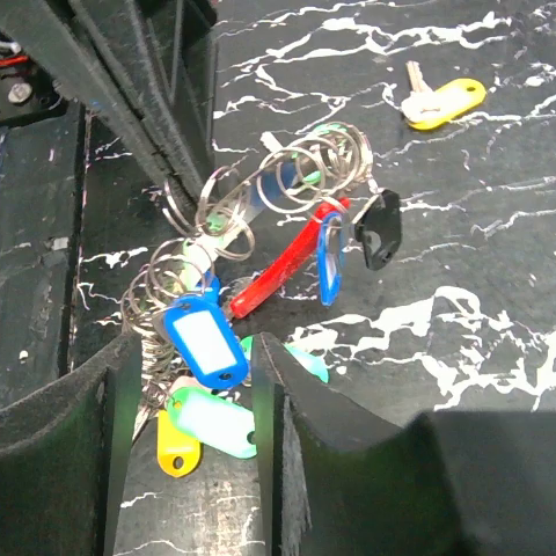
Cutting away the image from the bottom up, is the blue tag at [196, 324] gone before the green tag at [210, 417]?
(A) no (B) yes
A
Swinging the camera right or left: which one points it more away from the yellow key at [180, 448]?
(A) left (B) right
B
